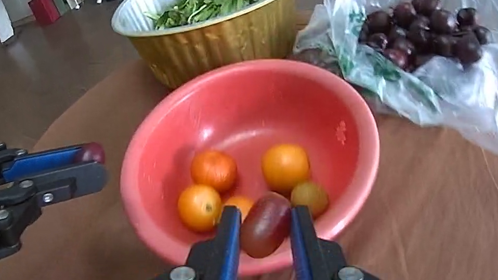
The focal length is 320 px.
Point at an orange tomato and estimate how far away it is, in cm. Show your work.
Location: (215, 169)
Endpoints: (192, 161), (236, 178)
Span in the image = sqrt((236 - 192)^2 + (178 - 161)^2) = 47 px
Actual span ≈ 3.9 cm
Distance from the camera = focal length * actual span / span in the image = 320 * 3.9 / 47 = 26.6 cm
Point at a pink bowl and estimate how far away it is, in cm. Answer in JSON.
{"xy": [241, 108], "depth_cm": 30.5}
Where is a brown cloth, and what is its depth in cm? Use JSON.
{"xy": [455, 216], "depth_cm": 21.5}
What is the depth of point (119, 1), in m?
2.193
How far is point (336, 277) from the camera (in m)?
0.074
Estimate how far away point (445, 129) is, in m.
0.273
